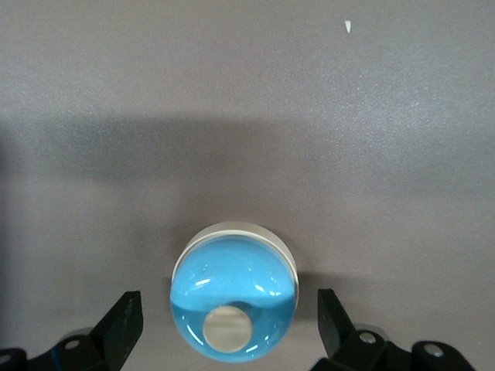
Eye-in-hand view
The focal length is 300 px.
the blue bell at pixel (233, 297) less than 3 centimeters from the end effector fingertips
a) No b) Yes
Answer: a
